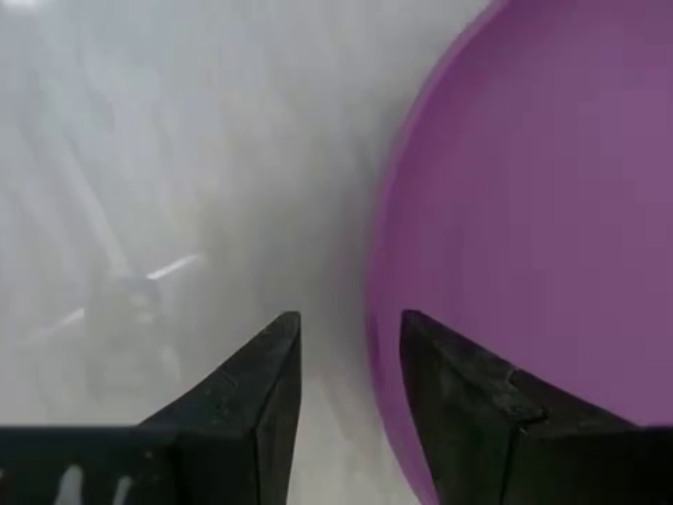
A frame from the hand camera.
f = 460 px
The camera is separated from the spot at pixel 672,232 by 6.5 in.
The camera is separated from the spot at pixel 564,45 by 5.9 in.
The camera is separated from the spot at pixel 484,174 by 6.0 in.
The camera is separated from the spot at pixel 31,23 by 5.0 in.
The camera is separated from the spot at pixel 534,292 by 6.2 in.
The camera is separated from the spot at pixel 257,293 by 5.6 in.
